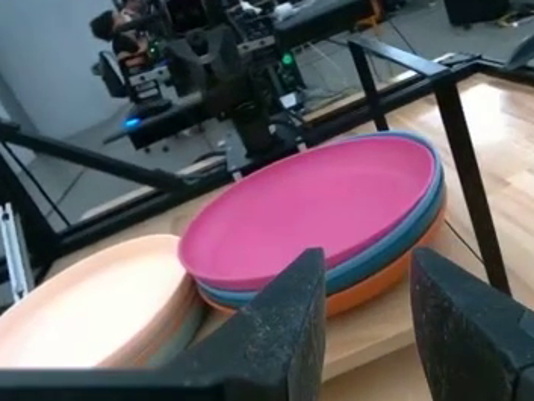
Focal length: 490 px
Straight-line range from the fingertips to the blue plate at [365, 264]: 17 centimetres.
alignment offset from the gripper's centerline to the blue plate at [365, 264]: 1 centimetre right, 9 centimetres down.
